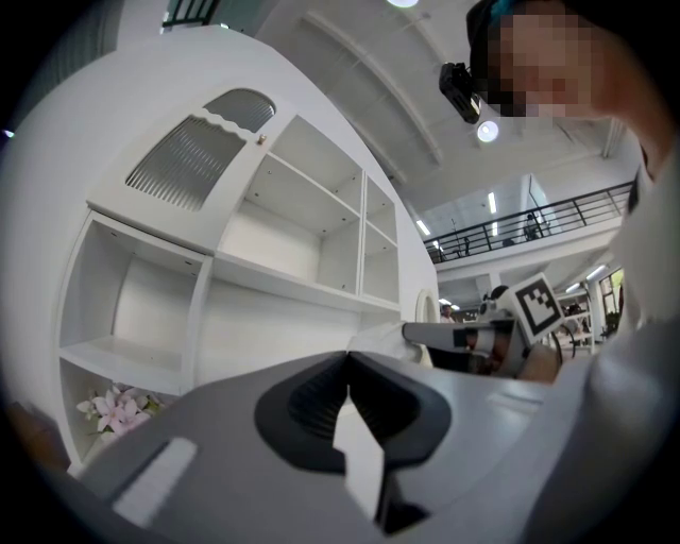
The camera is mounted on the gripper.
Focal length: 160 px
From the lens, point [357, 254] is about 55.6 cm away.
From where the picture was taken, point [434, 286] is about 204.1 cm away.
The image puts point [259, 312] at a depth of 50.5 cm.
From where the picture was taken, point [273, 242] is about 59.2 cm away.
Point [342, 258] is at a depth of 60.9 cm.
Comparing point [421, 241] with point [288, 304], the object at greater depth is point [421, 241].
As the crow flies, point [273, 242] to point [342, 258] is 27.8 cm.
